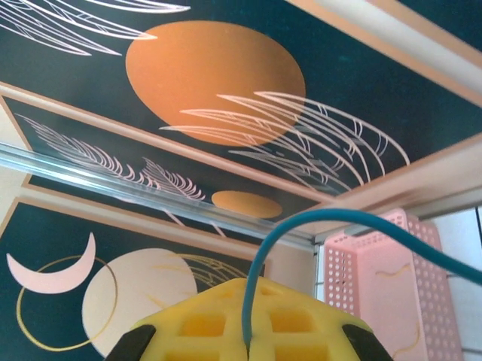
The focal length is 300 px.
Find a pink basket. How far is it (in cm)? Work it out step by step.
Position in the image: (379, 282)
Opposite edges: (325, 296), (450, 296)
Apparent size = 450 - 325 = 125 px
Actual size ≈ 21.6 cm
Distance = focal length * actual size / apparent size = 300 * 21.6 / 125 = 51.8 cm
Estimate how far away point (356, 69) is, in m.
0.31
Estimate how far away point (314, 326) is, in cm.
6.6
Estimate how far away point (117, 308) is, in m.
0.66
